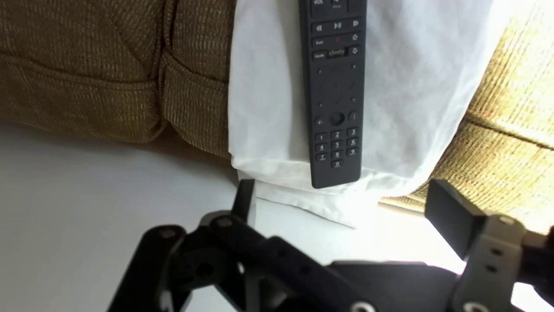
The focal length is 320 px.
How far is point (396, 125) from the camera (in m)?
0.260
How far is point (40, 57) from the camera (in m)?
0.278
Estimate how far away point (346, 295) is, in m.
0.073
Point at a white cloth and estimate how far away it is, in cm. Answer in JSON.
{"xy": [433, 37], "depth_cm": 21.9}
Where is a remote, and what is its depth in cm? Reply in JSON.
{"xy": [331, 17], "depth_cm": 21.4}
